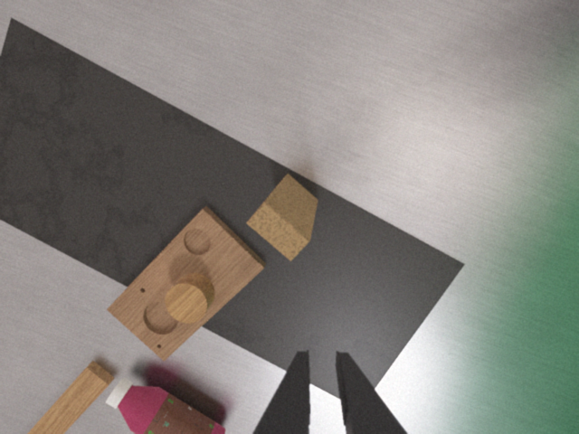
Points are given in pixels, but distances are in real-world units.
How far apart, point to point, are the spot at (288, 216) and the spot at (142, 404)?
approx. 30.4 centimetres

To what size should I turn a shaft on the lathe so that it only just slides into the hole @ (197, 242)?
approx. 2.8 centimetres

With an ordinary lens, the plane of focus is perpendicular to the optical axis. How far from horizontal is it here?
approx. 16°

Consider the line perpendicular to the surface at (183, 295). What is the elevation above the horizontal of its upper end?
approx. 90°

